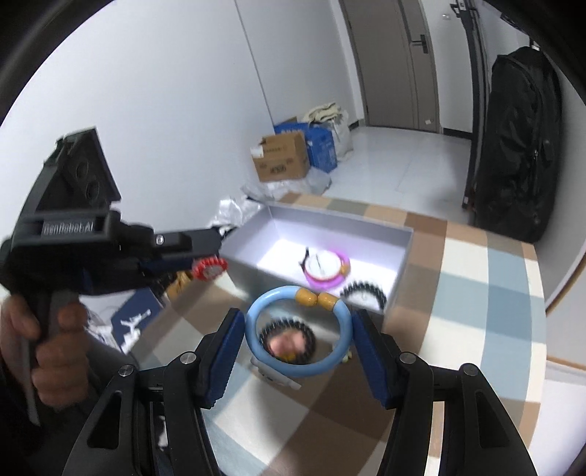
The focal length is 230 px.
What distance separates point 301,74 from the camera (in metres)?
1.27

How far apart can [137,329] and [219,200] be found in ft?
2.46

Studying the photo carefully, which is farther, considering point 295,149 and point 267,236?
point 295,149

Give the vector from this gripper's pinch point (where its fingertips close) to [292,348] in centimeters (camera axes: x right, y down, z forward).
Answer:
(-0.6, 4.5, 5.4)

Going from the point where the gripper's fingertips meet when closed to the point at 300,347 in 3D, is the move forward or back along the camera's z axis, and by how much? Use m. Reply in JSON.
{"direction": "forward", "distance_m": 0.059}

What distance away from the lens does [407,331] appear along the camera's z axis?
18.2 centimetres

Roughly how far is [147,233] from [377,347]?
0.13m

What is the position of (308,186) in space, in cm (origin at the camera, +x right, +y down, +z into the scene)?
(4.7, -34.5, 112.1)

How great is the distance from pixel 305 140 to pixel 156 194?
0.84 m

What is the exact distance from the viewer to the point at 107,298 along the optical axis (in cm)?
68.4

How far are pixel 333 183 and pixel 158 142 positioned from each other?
97.6cm

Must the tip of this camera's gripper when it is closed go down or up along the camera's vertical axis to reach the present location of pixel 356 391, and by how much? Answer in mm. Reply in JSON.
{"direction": "down", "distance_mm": 75}

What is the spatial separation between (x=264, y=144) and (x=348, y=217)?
3.363 feet

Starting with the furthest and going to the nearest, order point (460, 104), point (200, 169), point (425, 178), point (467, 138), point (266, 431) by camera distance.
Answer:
point (467, 138)
point (460, 104)
point (425, 178)
point (200, 169)
point (266, 431)

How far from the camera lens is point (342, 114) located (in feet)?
4.30

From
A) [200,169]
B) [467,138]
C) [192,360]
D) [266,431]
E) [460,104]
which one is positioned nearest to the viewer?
[192,360]

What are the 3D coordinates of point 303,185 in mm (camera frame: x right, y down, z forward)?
(21, -351, 1110)

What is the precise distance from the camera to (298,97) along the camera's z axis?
1336 millimetres

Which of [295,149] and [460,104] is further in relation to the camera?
[460,104]

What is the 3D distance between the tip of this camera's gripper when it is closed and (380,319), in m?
0.06

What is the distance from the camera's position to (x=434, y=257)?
0.24 metres

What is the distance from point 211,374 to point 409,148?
194.8cm

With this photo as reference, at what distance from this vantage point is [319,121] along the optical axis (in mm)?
1260

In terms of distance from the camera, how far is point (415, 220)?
0.955 ft

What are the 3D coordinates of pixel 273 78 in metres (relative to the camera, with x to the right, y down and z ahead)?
(-0.162, -1.109, 1.101)

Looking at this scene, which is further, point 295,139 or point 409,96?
point 409,96

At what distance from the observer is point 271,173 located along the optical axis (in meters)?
1.14
